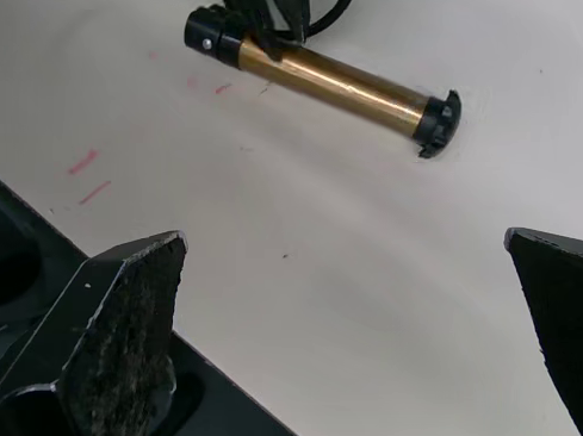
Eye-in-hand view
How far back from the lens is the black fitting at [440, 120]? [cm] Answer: Approx. 28.6 cm.
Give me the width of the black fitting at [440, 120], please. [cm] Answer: Approx. 2.2 cm.
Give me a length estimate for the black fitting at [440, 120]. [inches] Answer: Approx. 1.8 in.
